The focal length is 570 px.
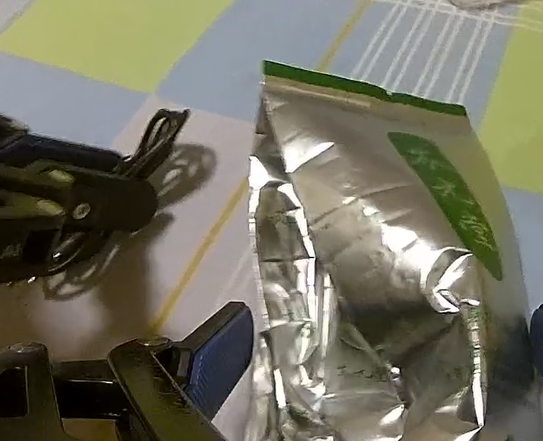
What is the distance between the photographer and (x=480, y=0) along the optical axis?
0.259 meters

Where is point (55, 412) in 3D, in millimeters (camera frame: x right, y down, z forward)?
(-30, 26, 72)

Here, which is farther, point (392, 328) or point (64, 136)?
point (64, 136)

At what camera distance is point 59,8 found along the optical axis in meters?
0.331

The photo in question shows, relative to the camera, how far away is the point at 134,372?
0.086 m

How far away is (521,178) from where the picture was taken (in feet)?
0.645

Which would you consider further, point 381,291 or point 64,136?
point 64,136

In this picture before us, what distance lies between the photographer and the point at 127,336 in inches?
7.58

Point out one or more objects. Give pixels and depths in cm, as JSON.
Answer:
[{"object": "foil bag", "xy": [386, 260], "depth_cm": 11.2}]

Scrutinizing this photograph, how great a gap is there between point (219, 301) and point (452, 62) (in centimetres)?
14.4

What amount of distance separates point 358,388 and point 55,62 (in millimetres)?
259

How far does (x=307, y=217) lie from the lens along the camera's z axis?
0.409 feet

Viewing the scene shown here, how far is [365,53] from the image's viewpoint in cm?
25.2

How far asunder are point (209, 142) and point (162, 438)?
0.583 feet

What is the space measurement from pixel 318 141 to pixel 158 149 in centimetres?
9.6

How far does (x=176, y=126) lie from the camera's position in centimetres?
21.7

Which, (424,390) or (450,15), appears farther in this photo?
(450,15)

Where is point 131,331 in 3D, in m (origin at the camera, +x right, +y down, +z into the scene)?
(-0.049, 0.038, 0.194)
